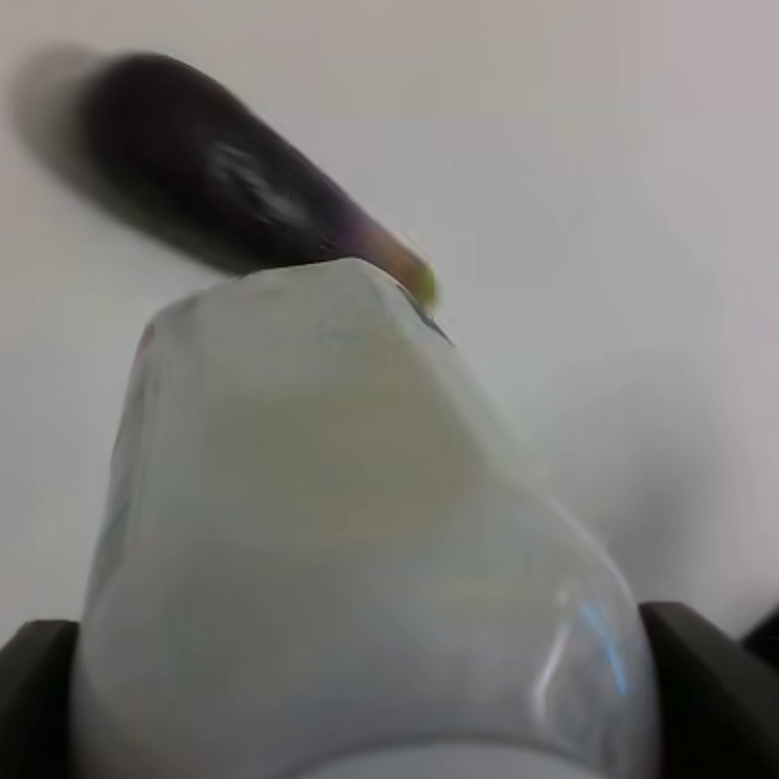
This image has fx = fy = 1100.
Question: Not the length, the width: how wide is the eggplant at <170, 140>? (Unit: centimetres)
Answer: I'd say 4.0 centimetres.

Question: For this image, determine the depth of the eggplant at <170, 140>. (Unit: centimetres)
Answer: Somewhere near 33.7 centimetres.

